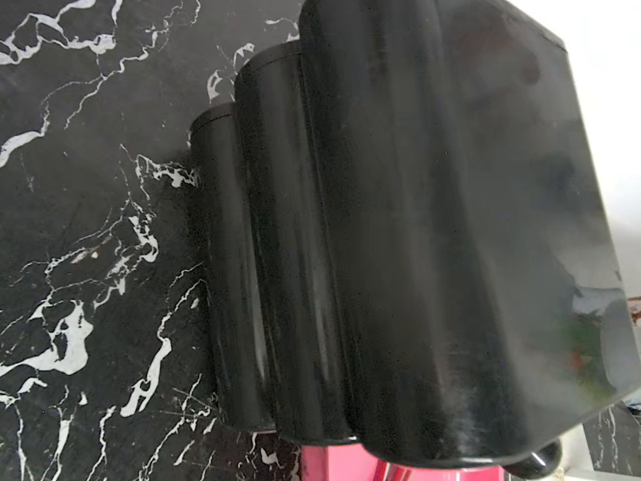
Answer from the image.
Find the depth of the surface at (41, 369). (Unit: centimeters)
20.0 centimeters
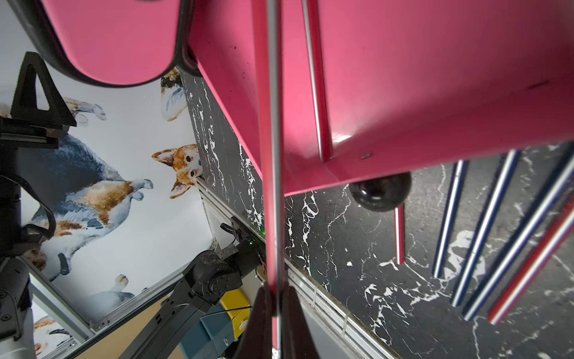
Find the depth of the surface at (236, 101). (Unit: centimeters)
16.1 centimeters
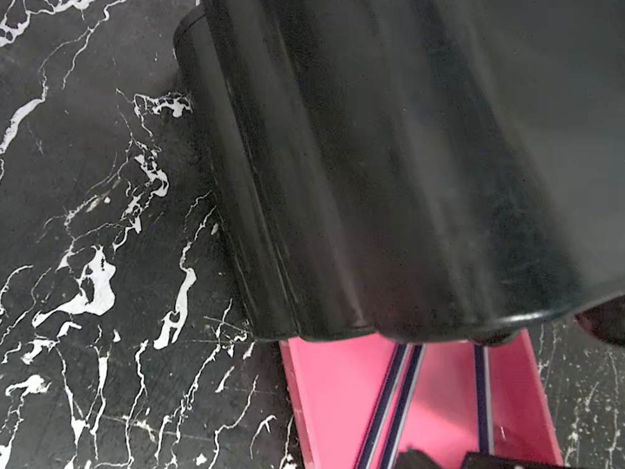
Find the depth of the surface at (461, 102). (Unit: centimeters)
13.8 centimeters
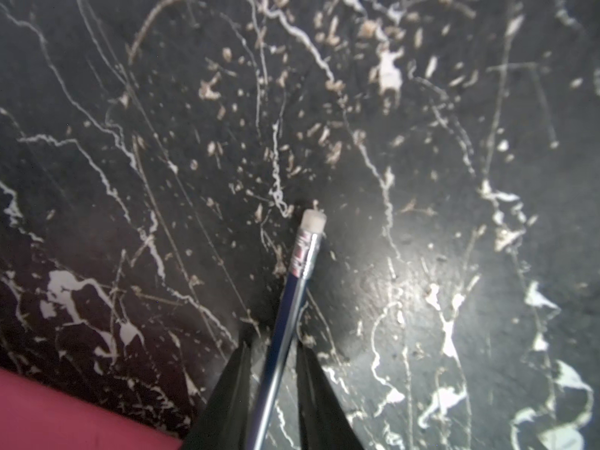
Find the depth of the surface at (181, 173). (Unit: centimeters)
7.6 centimeters
